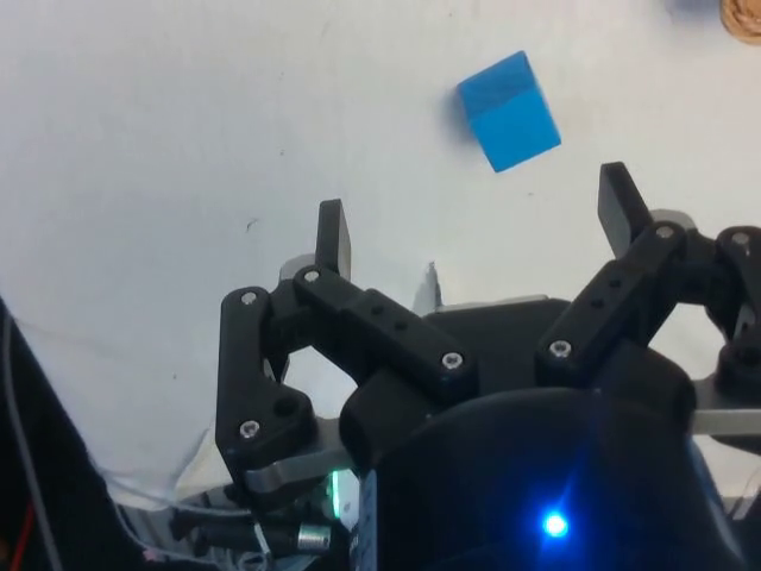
**What is the real-world size of the blue block at pixel (508, 115) at its longest?**
6.8 cm

**Determine the physical width of the blue block at pixel (508, 115).**
4.8 cm

